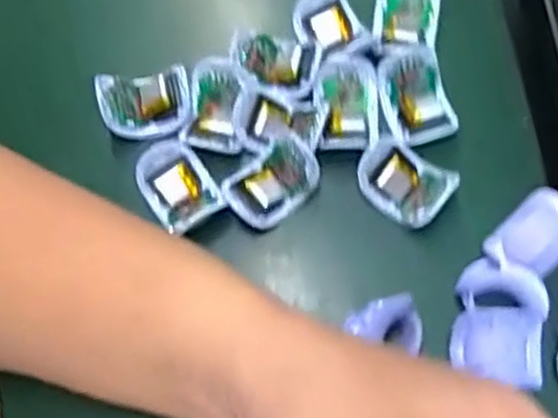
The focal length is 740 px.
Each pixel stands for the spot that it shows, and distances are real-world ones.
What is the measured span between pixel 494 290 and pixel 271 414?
0.440 ft

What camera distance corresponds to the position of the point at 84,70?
3.189 ft

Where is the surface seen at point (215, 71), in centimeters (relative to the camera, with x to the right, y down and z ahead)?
(-2.9, -6.3, 35.6)

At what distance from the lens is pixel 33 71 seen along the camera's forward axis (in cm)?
96.4

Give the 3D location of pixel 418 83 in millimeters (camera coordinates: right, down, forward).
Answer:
(67, -58, 356)

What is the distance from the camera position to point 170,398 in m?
0.253

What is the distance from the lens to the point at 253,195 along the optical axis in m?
0.339

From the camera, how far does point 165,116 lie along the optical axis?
363 millimetres

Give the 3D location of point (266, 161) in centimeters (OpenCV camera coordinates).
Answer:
(-0.5, -2.1, 34.9)

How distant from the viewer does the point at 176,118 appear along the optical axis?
361mm

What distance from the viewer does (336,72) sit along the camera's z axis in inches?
14.02

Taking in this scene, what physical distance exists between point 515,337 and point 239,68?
17.6cm

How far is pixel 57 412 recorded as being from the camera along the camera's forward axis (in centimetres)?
43.9

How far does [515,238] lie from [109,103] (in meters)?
0.196

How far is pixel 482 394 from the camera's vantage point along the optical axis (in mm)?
215
